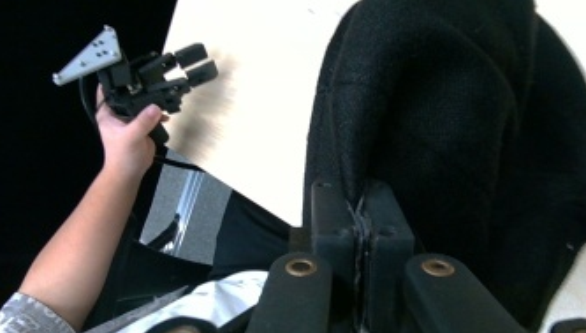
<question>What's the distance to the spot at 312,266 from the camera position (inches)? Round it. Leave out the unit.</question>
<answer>3</answer>
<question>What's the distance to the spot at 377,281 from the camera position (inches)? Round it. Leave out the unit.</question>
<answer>3</answer>
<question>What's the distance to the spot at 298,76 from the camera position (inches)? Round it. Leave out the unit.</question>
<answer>18</answer>
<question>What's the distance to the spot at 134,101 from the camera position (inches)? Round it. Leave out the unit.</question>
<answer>18</answer>
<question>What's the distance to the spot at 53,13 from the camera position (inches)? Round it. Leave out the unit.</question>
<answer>45</answer>
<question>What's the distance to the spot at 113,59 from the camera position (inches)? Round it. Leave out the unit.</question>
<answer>17</answer>
